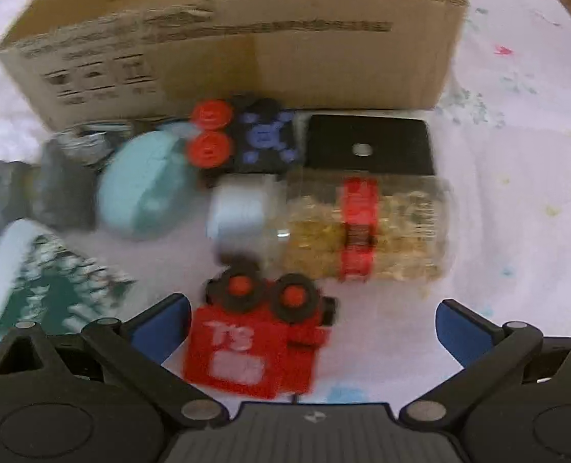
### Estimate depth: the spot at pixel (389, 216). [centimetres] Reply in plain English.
I'd say 13.2 centimetres.

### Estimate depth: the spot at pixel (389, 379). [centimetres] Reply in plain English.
I'd say 14.9 centimetres.

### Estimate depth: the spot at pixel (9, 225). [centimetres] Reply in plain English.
I'd say 14.1 centimetres.

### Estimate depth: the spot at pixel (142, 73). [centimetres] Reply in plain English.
I'd say 17.5 centimetres.

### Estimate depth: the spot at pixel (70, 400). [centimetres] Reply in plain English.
I'd say 5.5 centimetres.

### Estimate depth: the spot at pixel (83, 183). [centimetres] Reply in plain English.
I'd say 17.3 centimetres.

